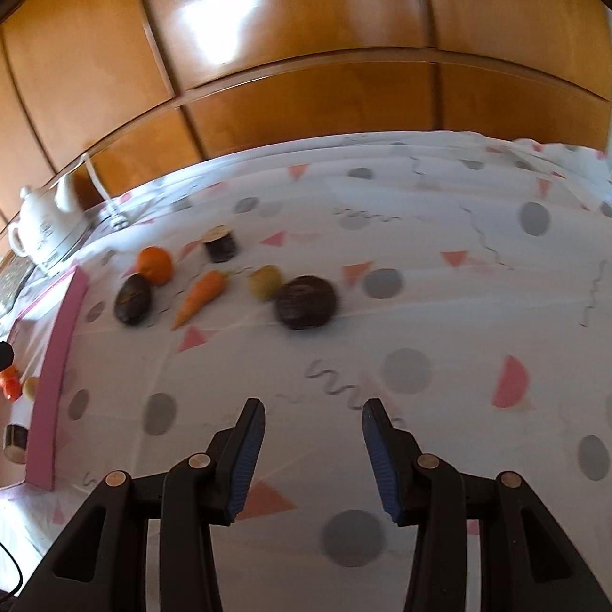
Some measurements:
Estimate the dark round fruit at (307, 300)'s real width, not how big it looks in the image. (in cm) 4.1 centimetres
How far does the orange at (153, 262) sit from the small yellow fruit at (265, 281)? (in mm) 125 millimetres
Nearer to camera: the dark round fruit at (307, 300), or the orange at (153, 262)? the dark round fruit
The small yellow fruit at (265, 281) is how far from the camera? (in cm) 21.1 centimetres
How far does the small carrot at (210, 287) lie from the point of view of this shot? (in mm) 226 millimetres
